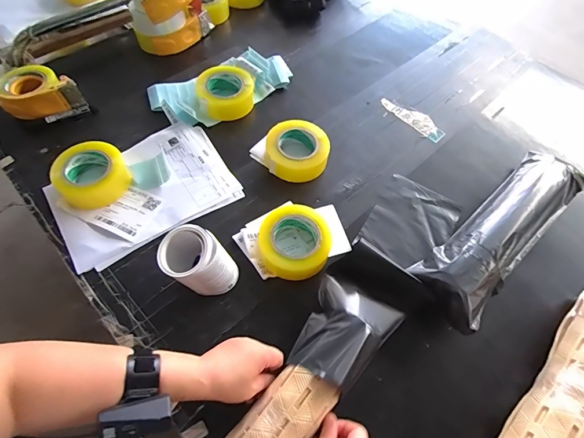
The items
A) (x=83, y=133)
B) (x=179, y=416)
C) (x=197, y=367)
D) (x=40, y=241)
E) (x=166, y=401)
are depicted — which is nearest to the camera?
(x=166, y=401)

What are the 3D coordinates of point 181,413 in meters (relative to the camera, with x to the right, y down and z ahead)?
(-0.158, 0.278, 0.501)

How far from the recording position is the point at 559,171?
2.193 ft

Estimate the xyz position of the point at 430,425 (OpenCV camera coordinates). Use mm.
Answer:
(198, 296, 503)

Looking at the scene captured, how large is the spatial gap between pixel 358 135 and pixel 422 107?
7.37 inches

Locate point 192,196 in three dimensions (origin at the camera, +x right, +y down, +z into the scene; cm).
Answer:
(-19.0, -4.3, 67.0)

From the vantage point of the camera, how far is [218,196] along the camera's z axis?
2.215 ft

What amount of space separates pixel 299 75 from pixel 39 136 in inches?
23.78

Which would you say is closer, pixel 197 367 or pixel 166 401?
pixel 166 401

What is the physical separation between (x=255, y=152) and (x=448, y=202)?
0.405 m

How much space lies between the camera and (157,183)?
2.284ft

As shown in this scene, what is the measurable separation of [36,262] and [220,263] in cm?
163.7

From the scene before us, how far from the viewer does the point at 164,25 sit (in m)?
0.811

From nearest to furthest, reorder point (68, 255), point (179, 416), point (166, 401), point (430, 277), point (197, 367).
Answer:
1. point (166, 401)
2. point (197, 367)
3. point (179, 416)
4. point (430, 277)
5. point (68, 255)

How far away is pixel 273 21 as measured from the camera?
3.181 feet

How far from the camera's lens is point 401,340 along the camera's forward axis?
55.9cm

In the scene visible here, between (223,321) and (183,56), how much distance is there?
0.720m

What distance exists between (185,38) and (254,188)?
479 mm

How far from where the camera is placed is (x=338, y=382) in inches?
17.43

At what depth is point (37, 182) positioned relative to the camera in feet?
2.379

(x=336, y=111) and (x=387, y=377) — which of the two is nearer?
(x=387, y=377)

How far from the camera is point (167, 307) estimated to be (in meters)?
0.572

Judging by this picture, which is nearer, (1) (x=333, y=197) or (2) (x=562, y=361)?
(2) (x=562, y=361)
